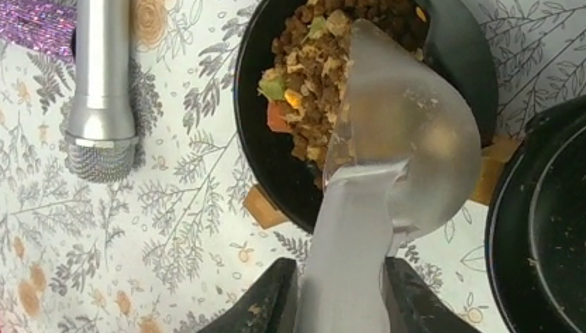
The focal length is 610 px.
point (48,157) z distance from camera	0.56m
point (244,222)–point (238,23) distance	0.13m
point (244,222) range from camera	0.41m
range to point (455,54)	0.23m
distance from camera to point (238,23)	0.38m
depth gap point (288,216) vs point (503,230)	0.07m
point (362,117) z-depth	0.19m
